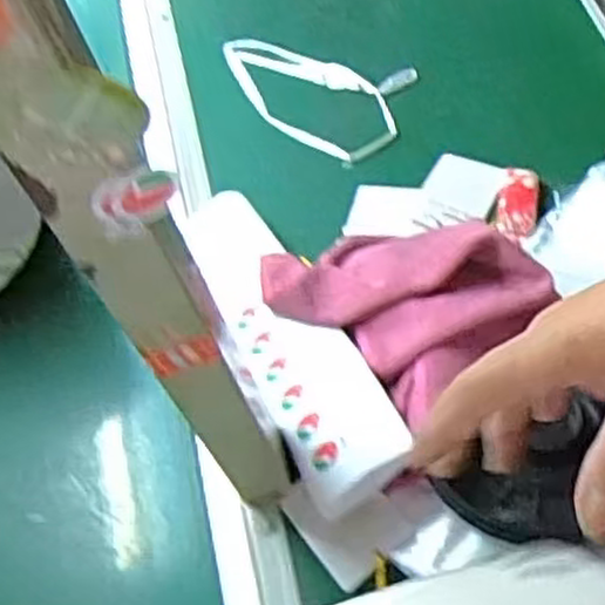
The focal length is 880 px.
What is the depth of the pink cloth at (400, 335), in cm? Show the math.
Edge pixels: (264, 257), (427, 411)
Real size ≈ 13.5 cm
Size in pixels = √((427 - 264)² + (411 - 257)²) = 224 px
Distance = focal length × real size / size in pixels = 880 × 13.5 / 224 = 53.0 cm
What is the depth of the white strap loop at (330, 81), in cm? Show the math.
Edge pixels: (222, 46), (416, 82)
Real size ≈ 15.2 cm
Size in pixels = √((416 - 222)² + (82 - 46)²) = 197 px
Distance = focal length × real size / size in pixels = 880 × 15.2 / 197 = 67.9 cm
